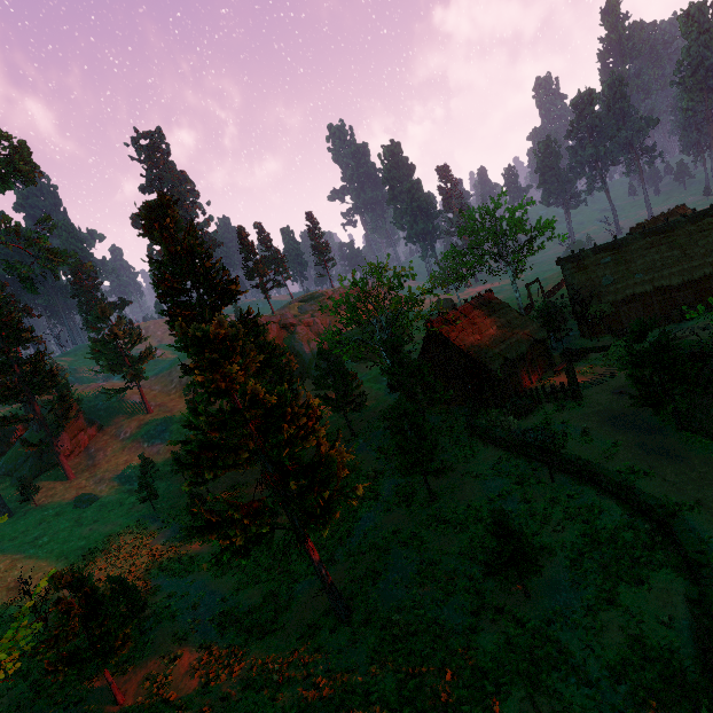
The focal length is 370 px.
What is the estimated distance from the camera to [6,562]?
96.6 ft

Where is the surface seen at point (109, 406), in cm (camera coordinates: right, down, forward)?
(-3816, 769, 5649)

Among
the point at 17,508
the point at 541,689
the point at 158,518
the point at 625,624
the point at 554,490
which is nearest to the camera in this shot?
the point at 541,689

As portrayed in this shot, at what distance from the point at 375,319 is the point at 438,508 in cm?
1734

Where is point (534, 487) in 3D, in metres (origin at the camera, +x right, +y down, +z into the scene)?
(9.16, 6.74, 18.98)

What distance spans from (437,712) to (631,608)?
6.96 meters

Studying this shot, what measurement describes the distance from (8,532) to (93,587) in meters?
28.7

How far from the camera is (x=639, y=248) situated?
34.3m

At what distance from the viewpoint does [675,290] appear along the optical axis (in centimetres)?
3222

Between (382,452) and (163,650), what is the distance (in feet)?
57.3

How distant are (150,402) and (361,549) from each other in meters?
49.0

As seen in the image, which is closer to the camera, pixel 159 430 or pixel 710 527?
pixel 710 527

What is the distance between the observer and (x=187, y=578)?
80.6 feet

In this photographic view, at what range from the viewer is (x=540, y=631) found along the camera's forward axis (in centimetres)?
1228

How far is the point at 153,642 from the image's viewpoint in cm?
1840

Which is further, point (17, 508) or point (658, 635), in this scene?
point (17, 508)

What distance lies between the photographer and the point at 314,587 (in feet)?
61.8

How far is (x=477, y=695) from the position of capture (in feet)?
36.8

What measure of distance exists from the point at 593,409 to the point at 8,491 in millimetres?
59608

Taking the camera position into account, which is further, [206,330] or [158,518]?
[158,518]

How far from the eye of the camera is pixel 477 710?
10.7 metres

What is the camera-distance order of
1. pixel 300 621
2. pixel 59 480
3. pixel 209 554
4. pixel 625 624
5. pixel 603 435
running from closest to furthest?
pixel 625 624
pixel 300 621
pixel 603 435
pixel 209 554
pixel 59 480

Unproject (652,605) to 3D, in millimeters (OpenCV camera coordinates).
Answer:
(9376, 7887, 11746)
